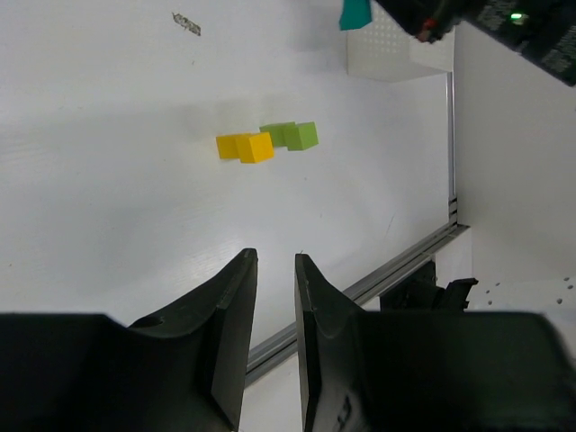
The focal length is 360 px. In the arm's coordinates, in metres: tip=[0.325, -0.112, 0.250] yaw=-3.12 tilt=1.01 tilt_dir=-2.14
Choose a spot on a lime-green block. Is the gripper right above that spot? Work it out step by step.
Lime-green block: at (292, 135)
Going straight down, the gripper lands at: (113, 215)
Error right in the image ≈ 0.166 m
Error up in the image ≈ 0.081 m
Image right, in the arm's axes = (cos(yaw), sin(yaw)) = (cos(-3.12), sin(-3.12)) = (-1.000, -0.022)
Image up, in the arm's axes = (-sin(yaw), cos(yaw)) = (0.022, -1.000)
Move = error right × image right + error up × image up = 0.166 × (-1.000, -0.022) + 0.081 × (0.022, -1.000) = (-0.164, -0.085) m
Goal = tip + move = (0.325, -0.112) + (-0.164, -0.085) = (0.161, -0.197) m
Distance to move = √((-0.164)² + (-0.085)²) = 0.185 m
Lined up (within 0.02 m)? 0.185 ≥ 0.02, so no
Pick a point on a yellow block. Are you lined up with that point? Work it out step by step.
Yellow block: at (245, 147)
Going straight down, the gripper lands at: (113, 215)
Error right in the image ≈ 0.104 m
Error up in the image ≈ 0.065 m
Image right, in the arm's axes = (cos(yaw), sin(yaw)) = (cos(-3.12), sin(-3.12)) = (-1.000, -0.022)
Image up, in the arm's axes = (-sin(yaw), cos(yaw)) = (0.022, -1.000)
Move = error right × image right + error up × image up = 0.104 × (-1.000, -0.022) + 0.065 × (0.022, -1.000) = (-0.103, -0.067) m
Goal = tip + move = (0.325, -0.112) + (-0.103, -0.067) = (0.222, -0.179) m
Distance to move = √((-0.103)² + (-0.067)²) = 0.123 m
Lined up (within 0.02 m)? 0.123 ≥ 0.02, so no
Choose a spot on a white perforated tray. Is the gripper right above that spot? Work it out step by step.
White perforated tray: at (387, 54)
Going straight down, the gripper lands at: (113, 215)
Error right in the image ≈ 0.320 m
Error up in the image ≈ 0.198 m
Image right, in the arm's axes = (cos(yaw), sin(yaw)) = (cos(-3.12), sin(-3.12)) = (-1.000, -0.022)
Image up, in the arm's axes = (-sin(yaw), cos(yaw)) = (0.022, -1.000)
Move = error right × image right + error up × image up = 0.320 × (-1.000, -0.022) + 0.198 × (0.022, -1.000) = (-0.316, -0.205) m
Goal = tip + move = (0.325, -0.112) + (-0.316, -0.205) = (0.009, -0.317) m
Distance to move = √((-0.316)² + (-0.205)²) = 0.377 m
Lined up (within 0.02 m)? 0.377 ≥ 0.02, so no
